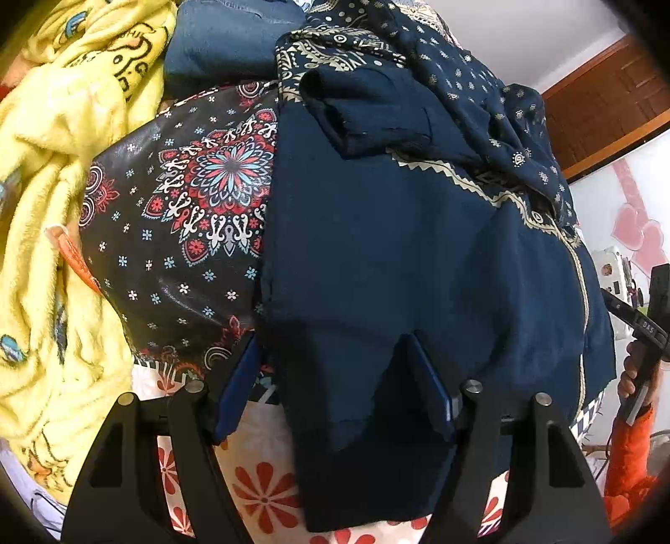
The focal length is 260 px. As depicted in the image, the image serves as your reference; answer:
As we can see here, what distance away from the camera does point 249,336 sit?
102mm

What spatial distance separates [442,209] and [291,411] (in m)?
0.130

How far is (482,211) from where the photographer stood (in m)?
0.130

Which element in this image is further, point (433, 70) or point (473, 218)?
point (433, 70)

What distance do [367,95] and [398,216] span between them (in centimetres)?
8.3

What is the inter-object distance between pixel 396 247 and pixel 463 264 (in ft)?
0.120

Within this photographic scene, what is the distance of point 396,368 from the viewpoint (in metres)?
0.107

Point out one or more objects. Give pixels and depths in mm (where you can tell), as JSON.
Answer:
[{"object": "large navy garment", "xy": [398, 233], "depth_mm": 127}, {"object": "yellow fleece blanket", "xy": [55, 175]}]

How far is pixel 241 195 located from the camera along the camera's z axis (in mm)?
126

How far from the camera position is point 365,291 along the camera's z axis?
0.116m

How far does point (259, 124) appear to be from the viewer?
5.47 inches

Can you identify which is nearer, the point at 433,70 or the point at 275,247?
the point at 275,247

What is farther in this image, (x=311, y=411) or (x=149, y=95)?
(x=149, y=95)

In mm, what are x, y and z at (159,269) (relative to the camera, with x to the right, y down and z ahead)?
(-93, -1, 113)

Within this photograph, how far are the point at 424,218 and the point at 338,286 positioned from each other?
0.058 metres

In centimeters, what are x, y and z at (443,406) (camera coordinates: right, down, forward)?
(3.2, 4.0, 6.4)

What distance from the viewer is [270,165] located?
133mm

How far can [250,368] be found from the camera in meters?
0.092
